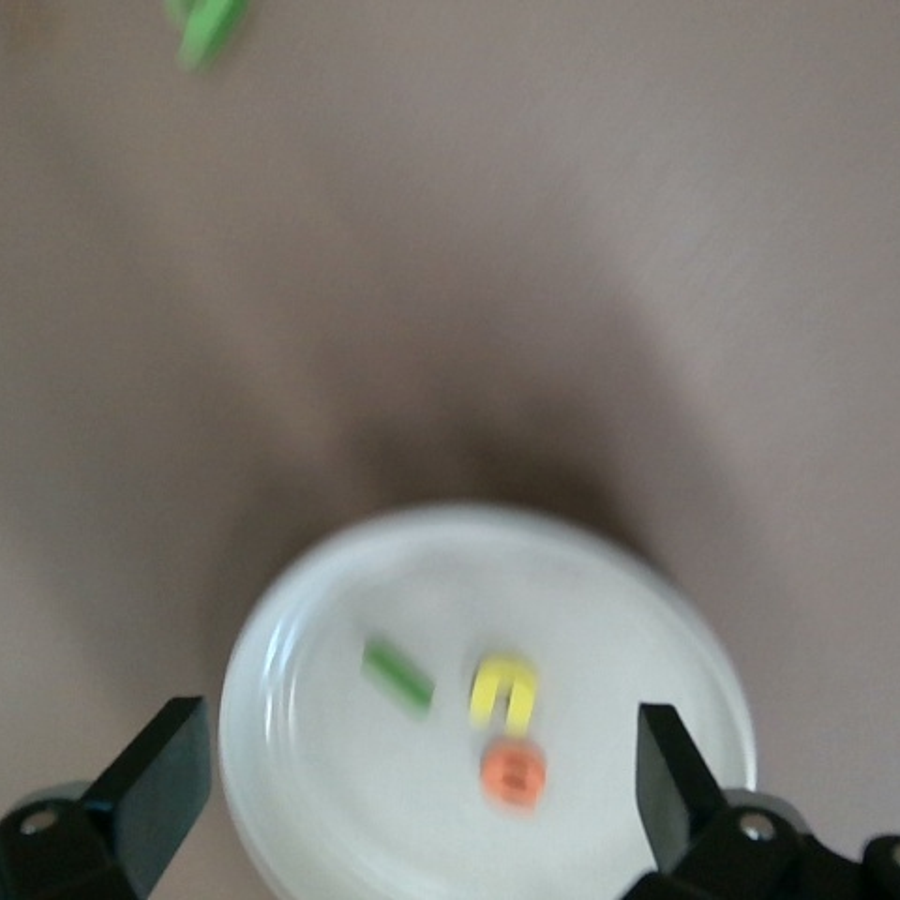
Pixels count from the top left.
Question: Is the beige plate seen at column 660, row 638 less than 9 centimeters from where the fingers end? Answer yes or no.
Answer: no

